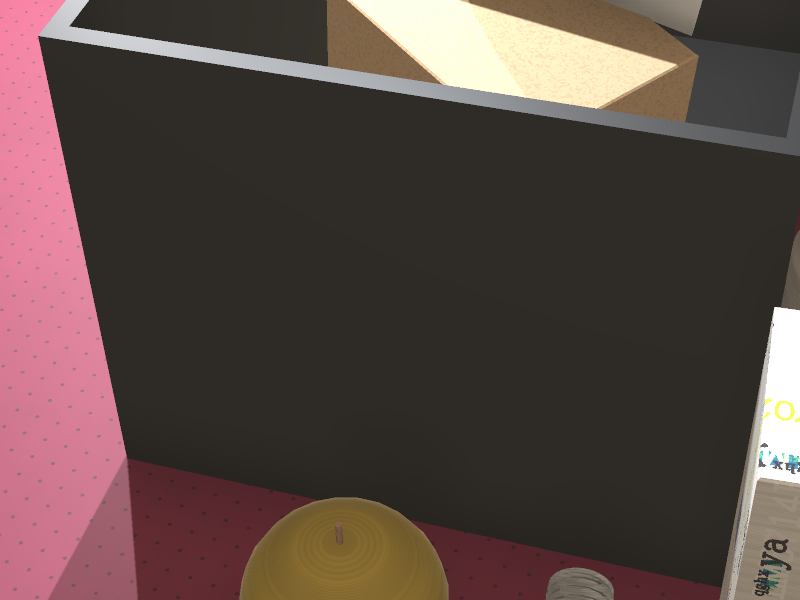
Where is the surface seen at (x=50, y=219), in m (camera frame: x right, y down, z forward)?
(-0.177, -0.041, 0.827)

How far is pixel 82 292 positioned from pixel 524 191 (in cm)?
31.4

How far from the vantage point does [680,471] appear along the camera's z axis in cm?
61.4

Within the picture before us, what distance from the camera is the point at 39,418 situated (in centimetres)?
72.9

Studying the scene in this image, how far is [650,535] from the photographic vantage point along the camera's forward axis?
64.4 cm

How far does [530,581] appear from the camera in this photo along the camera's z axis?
2.159 ft

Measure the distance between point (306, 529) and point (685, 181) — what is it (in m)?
0.187

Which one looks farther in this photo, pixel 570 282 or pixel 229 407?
pixel 229 407

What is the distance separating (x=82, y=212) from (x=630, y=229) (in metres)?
0.208

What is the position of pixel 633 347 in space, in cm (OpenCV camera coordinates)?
(8.2, 1.7, 57.7)

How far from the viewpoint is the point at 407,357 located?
61.5 cm

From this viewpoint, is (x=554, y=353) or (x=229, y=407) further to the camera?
(x=229, y=407)

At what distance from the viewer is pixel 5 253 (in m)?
0.809

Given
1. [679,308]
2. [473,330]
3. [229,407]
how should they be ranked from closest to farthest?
[679,308], [473,330], [229,407]

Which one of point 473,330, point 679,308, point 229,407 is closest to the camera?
point 679,308

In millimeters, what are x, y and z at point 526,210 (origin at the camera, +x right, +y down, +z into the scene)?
(42, -30, 549)

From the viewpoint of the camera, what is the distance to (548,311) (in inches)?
22.73

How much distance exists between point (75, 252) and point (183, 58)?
28.2 cm

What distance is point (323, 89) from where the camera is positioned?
53.8cm

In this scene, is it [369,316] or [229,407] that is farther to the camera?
[229,407]

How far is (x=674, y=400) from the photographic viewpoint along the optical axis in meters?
0.589

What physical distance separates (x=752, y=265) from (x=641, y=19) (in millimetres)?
163

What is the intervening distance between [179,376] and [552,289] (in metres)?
0.173
